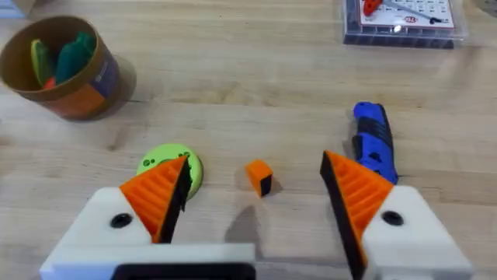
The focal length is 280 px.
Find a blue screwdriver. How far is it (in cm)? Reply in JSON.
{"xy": [373, 140], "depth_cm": 38.4}
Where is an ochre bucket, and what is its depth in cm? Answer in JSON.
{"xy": [74, 85], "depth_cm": 37.9}
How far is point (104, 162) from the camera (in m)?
0.43
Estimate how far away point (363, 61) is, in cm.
47.9
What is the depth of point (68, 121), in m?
0.46
